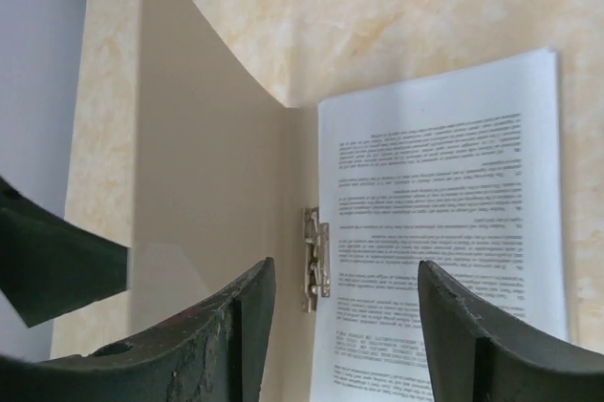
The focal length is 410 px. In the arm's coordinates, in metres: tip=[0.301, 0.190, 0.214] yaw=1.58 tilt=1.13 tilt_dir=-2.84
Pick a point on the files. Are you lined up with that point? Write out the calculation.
Files: pixel (439, 188)
Where the gripper would land if it went straight down: (486, 276)
Gap right in the picture ≈ -0.034 m
Gap up in the picture ≈ 0.072 m
Picture right, in the arm's axes = (cos(yaw), sin(yaw)) = (cos(1.58), sin(1.58)) = (-0.009, 1.000)
Picture up, in the arm's axes = (-sin(yaw), cos(yaw)) = (-1.000, -0.009)
Move = gap right × picture right + gap up × picture up = -0.034 × (-0.009, 1.000) + 0.072 × (-1.000, -0.009) = (-0.072, -0.035) m
New position = tip + move = (0.301, 0.190) + (-0.072, -0.035) = (0.229, 0.155) m
Length of the move = √((-0.072)² + (-0.035)²) = 0.080 m
Lined up (within 0.02 m)? 0.080 ≥ 0.02, so no
